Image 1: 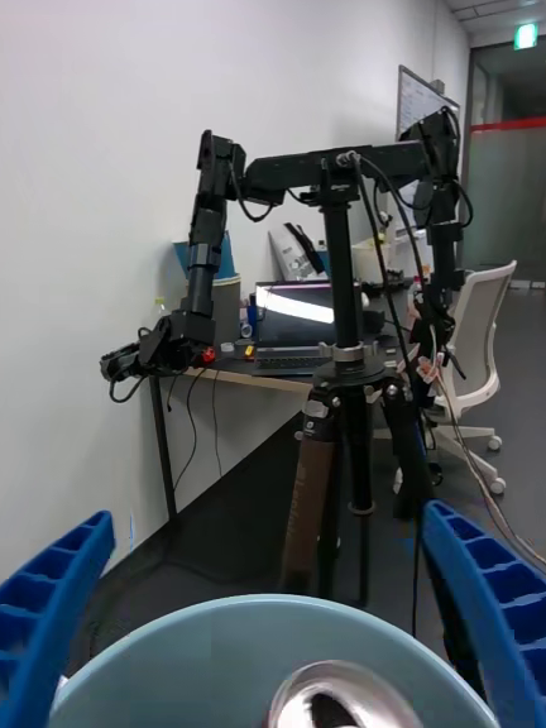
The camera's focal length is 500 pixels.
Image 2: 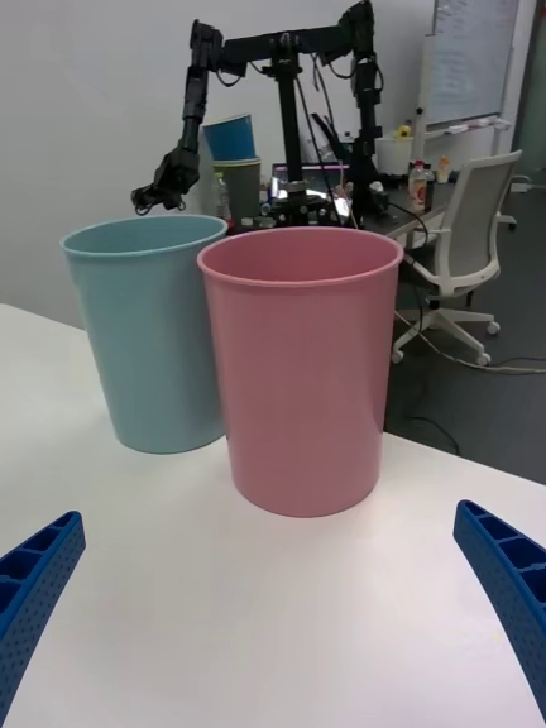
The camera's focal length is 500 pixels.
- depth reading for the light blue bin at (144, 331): 0.46 m
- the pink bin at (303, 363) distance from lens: 0.36 m
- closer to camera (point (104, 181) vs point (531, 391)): point (104, 181)
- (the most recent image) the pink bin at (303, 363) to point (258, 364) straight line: 0.04 m
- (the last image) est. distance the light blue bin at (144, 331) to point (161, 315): 0.02 m
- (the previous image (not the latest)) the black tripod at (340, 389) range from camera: 0.66 m
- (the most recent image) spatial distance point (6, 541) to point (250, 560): 0.22 m
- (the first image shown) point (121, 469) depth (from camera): 1.65 m
